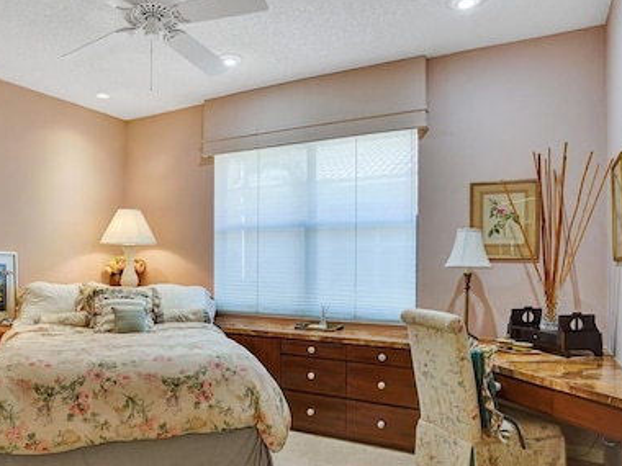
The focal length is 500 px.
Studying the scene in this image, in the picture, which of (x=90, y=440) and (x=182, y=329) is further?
(x=182, y=329)

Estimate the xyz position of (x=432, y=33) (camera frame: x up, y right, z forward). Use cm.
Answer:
(123, 73, 334)

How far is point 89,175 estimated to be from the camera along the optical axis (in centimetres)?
449

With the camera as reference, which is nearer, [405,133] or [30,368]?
[30,368]

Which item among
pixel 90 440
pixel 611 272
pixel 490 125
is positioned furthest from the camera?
pixel 490 125

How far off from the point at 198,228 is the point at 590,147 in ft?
9.83

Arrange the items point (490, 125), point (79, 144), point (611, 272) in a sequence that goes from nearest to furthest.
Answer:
point (611, 272) → point (490, 125) → point (79, 144)

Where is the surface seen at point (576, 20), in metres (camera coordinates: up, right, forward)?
(1.22, 1.51, 3.25)

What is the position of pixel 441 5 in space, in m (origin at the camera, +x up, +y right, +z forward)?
(1.24, 0.69, 2.98)

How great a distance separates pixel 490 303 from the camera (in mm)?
3463

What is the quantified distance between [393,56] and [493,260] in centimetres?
155

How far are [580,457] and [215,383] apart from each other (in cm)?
229

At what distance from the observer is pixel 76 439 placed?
209cm

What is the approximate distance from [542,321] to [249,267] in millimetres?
2240

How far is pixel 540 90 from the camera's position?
11.3ft

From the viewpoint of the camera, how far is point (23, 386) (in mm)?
2074

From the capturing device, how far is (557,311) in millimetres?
3303

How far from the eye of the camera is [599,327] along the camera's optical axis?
322 centimetres

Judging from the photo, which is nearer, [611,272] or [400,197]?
[611,272]

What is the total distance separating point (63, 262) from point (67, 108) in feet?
4.53

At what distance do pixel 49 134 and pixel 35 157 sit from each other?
0.87ft

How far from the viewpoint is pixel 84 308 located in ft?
11.9

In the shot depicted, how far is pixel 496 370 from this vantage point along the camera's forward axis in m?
2.47
